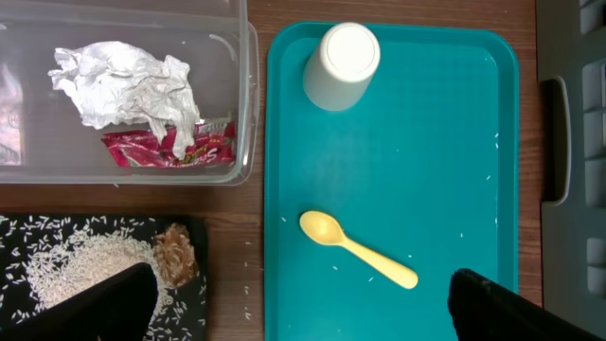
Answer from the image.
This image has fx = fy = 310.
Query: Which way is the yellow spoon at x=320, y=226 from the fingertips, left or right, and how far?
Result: 1.9 cm to the right
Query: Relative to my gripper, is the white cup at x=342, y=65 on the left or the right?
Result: right
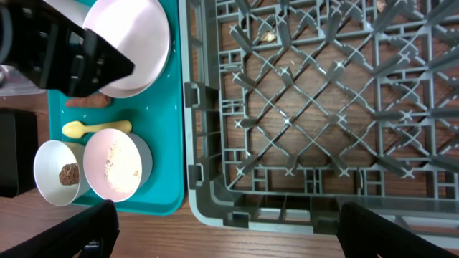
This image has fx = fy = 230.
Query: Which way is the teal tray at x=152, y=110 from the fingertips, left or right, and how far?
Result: 13.0 cm to the left
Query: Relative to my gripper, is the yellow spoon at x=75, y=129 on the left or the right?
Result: left
